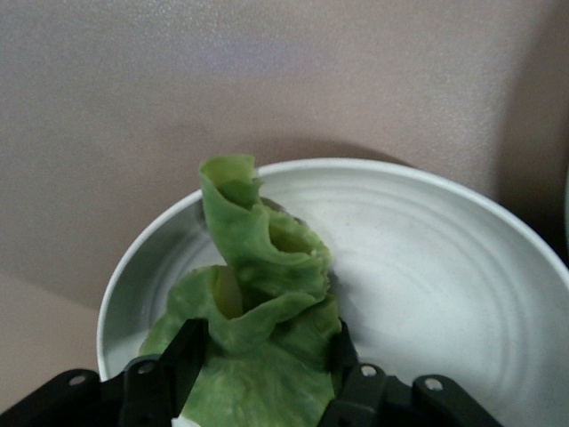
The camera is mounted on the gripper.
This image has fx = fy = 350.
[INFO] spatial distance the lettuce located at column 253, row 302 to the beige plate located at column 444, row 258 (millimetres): 74
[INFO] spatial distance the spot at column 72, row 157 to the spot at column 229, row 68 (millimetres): 78
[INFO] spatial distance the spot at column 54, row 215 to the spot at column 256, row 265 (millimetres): 104
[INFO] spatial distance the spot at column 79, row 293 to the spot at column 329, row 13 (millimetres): 168
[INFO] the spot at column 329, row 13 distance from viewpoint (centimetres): 11.6
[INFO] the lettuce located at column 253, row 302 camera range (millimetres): 129
